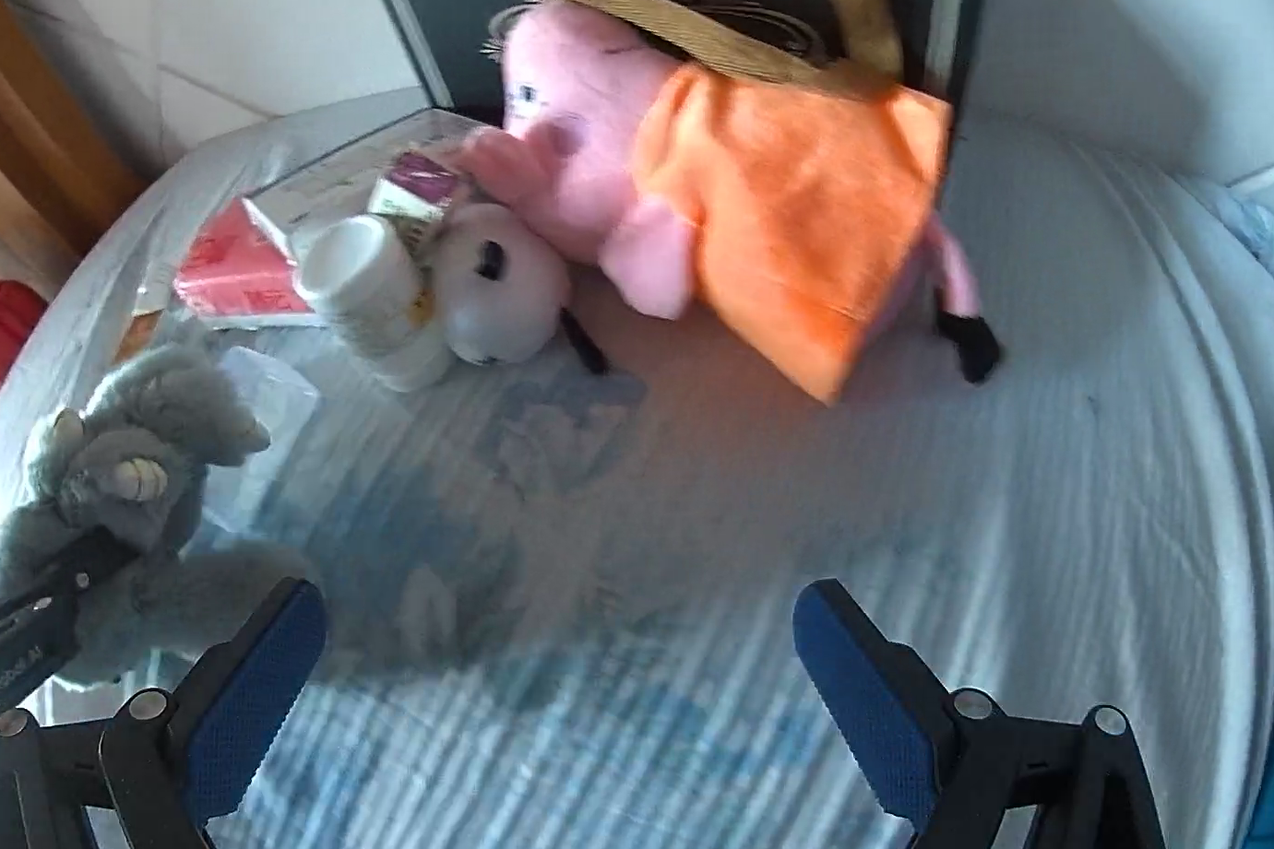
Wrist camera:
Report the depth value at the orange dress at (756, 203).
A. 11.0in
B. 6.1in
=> B.
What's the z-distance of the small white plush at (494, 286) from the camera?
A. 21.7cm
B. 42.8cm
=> A.
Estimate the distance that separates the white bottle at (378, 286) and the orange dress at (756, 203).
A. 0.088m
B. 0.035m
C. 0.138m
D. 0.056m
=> C.
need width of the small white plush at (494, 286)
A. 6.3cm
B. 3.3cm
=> A.
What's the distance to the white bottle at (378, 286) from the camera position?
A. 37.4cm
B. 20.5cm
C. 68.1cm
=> B.
